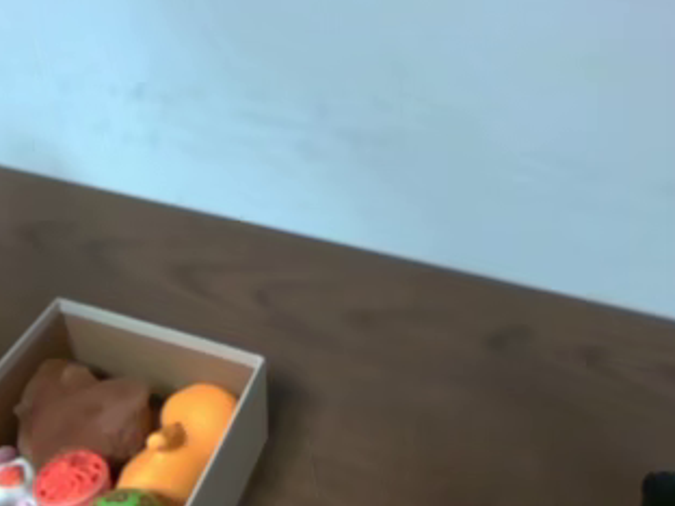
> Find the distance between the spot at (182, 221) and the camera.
It's 819 millimeters away.
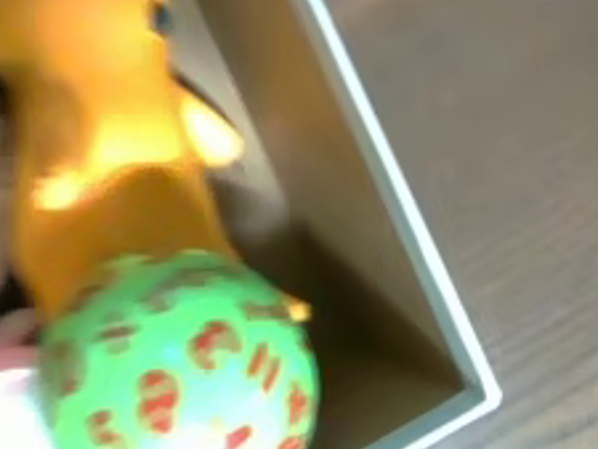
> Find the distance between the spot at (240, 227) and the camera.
It's 293 millimeters away.
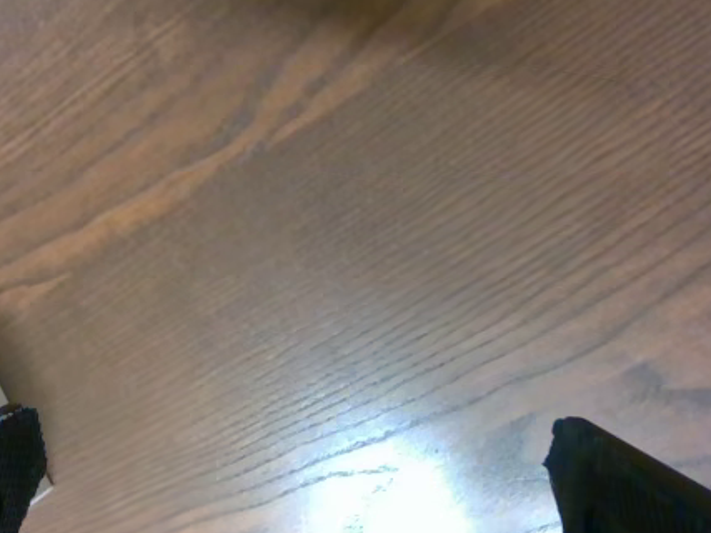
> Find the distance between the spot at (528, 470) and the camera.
It's 280 millimeters away.
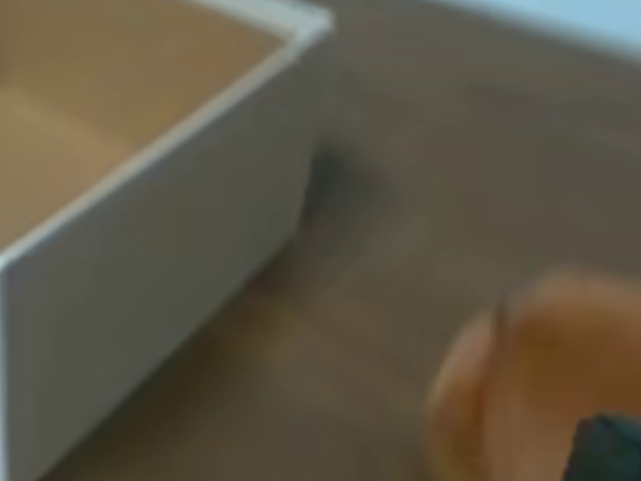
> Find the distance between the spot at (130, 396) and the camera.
It's 352 millimeters away.
